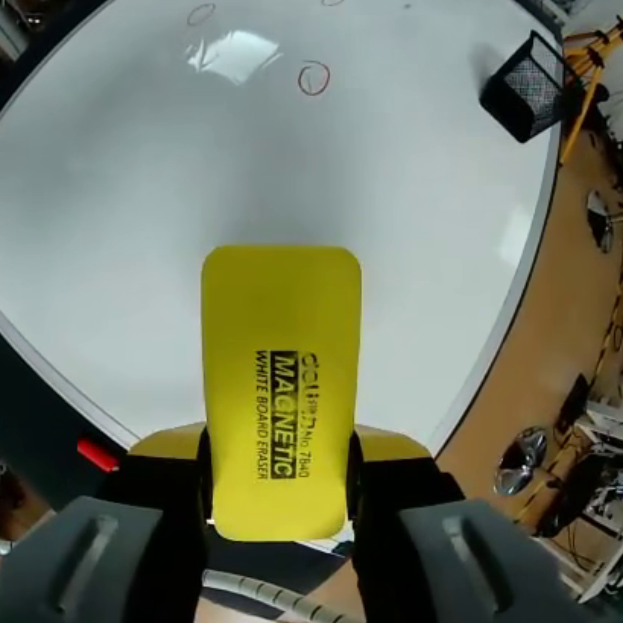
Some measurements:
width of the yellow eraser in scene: 45 millimetres
